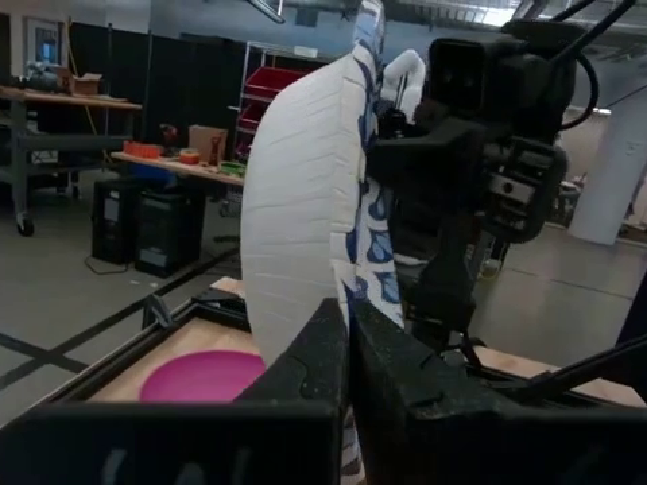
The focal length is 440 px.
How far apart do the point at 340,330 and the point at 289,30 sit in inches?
212.97

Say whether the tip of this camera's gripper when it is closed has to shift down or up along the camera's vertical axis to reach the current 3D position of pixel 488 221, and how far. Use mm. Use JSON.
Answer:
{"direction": "up", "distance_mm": 33}

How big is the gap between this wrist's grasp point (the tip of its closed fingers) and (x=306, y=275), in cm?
1.6

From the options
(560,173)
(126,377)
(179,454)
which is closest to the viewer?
(179,454)

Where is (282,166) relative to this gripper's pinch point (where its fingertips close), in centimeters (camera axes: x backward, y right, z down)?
(-1.4, -1.8, -4.2)

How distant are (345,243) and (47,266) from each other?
3.172 m

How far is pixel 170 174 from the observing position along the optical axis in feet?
10.661

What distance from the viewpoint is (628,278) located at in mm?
4862

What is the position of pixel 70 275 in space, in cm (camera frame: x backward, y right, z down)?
(-266.7, -158.3, 20.7)

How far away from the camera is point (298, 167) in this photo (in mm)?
120

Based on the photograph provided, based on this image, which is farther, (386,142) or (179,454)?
(386,142)

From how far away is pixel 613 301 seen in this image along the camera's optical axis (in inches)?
163.17

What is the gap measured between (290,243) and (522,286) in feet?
14.363

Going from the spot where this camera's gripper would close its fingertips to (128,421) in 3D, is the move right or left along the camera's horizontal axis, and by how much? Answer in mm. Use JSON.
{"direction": "left", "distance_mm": 22}

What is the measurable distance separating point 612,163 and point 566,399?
528.3cm

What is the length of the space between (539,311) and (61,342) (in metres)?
3.333

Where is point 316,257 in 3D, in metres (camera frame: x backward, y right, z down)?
(-0.111, -0.002, 0.004)

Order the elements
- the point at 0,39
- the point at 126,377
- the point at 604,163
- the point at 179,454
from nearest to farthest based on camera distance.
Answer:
1. the point at 179,454
2. the point at 126,377
3. the point at 0,39
4. the point at 604,163

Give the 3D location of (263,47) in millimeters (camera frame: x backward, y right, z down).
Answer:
(-4633, -642, -2072)

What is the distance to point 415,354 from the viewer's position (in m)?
0.075

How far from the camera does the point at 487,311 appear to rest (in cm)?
333.5

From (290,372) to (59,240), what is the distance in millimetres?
3686

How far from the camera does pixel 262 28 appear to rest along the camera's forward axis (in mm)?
4889

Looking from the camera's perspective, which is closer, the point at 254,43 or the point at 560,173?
the point at 560,173

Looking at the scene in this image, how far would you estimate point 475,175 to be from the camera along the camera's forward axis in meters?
0.262

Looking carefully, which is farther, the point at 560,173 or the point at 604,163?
the point at 604,163

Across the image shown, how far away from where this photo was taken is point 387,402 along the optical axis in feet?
0.229
